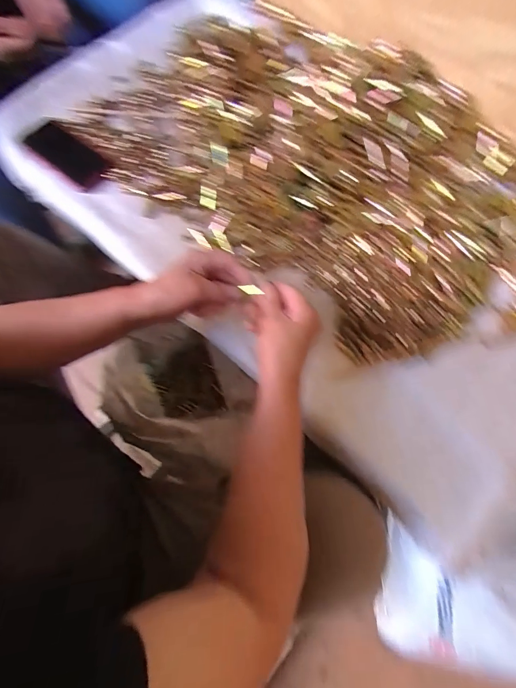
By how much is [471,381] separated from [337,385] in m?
0.170

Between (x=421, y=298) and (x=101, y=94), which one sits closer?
(x=421, y=298)

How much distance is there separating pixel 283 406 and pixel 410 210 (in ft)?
1.217

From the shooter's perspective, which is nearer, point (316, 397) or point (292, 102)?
point (316, 397)

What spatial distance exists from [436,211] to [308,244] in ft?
0.718

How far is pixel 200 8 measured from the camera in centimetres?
59.7

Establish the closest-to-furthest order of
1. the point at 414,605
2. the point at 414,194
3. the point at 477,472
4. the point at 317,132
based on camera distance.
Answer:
the point at 477,472
the point at 317,132
the point at 414,194
the point at 414,605

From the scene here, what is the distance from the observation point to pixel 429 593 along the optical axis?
816 mm

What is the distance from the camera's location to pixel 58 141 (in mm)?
518

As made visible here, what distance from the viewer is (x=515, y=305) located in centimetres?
47.8

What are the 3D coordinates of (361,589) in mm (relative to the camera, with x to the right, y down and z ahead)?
(111, 261, 362)

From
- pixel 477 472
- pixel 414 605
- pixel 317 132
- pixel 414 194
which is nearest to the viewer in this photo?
pixel 477 472

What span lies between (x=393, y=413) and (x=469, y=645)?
1.884 feet

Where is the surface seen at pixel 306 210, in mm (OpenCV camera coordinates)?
(72, -202, 512)

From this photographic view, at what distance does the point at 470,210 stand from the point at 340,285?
0.836 feet

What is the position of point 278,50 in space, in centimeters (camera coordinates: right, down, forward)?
(3.5, -49.6, 57.6)

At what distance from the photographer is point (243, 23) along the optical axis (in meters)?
0.588

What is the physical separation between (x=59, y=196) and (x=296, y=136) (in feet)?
1.198

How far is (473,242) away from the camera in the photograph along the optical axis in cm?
52.9

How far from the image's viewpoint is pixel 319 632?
2.882 ft

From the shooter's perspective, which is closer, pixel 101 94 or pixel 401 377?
pixel 401 377

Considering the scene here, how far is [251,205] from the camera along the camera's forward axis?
508 mm

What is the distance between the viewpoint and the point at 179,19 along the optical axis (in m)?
0.607
